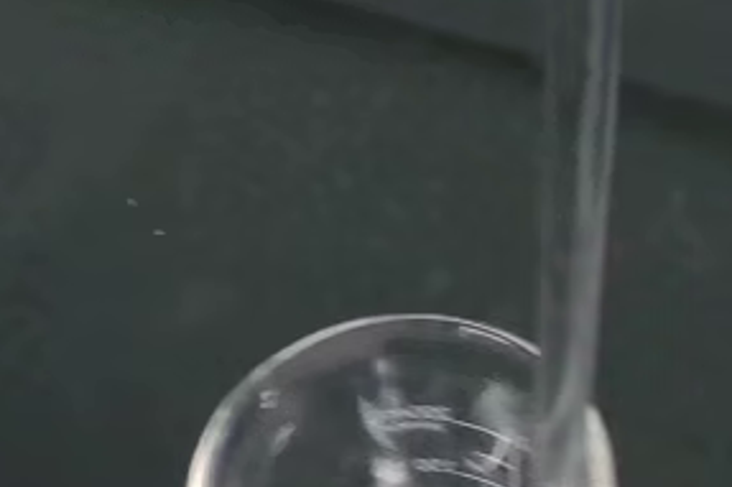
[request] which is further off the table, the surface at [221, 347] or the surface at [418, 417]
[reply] The surface at [418, 417]
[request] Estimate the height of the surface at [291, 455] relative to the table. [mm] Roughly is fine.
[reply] 78 mm
